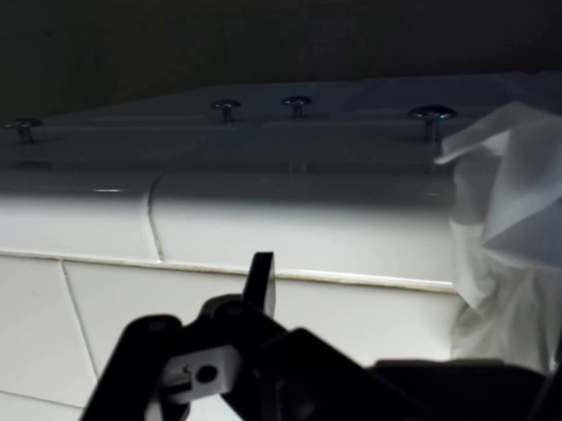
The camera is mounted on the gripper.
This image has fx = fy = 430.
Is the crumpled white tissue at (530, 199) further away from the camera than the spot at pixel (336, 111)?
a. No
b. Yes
a

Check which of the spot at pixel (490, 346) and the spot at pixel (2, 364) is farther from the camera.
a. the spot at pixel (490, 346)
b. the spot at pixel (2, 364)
b

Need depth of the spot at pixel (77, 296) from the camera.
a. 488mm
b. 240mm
b

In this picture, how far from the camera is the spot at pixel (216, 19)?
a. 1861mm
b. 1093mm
b

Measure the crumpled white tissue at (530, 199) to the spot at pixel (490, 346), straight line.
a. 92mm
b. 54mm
b

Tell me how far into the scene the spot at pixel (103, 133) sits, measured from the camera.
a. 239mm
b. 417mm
b

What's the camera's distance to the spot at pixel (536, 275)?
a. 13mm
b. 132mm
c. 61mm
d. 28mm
b

